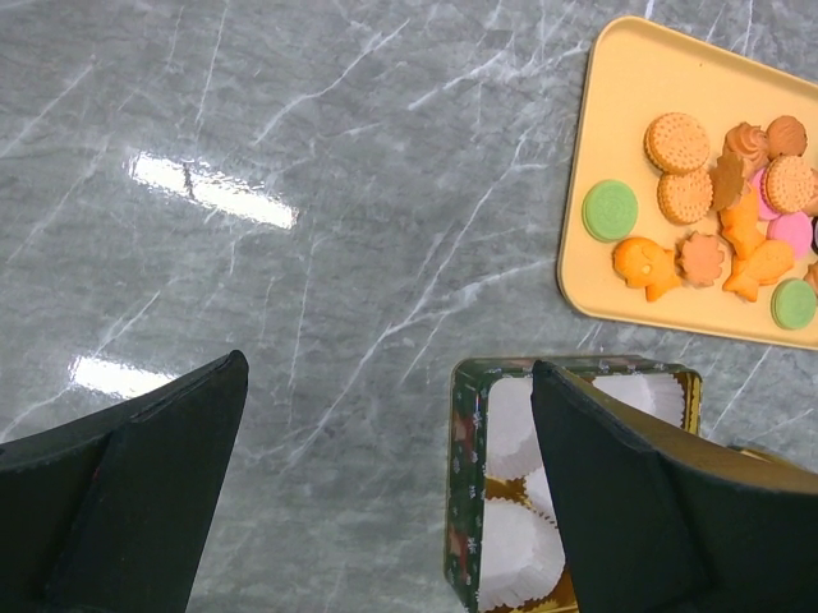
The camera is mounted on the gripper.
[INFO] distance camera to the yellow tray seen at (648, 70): 38.2 cm
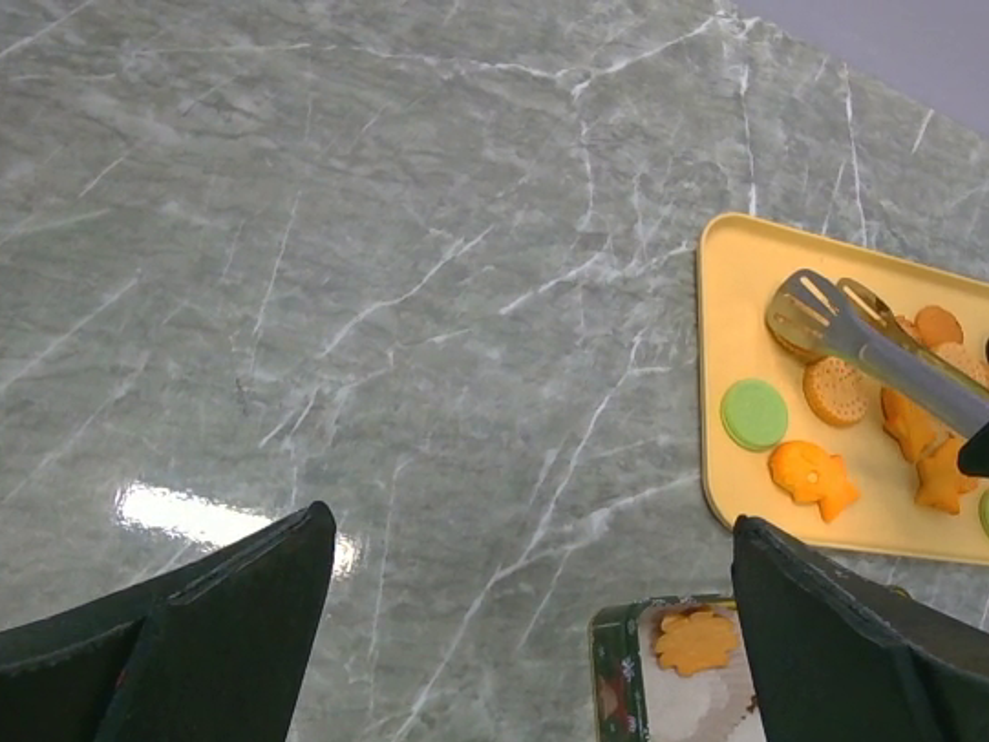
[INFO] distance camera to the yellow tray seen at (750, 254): 49.0 cm
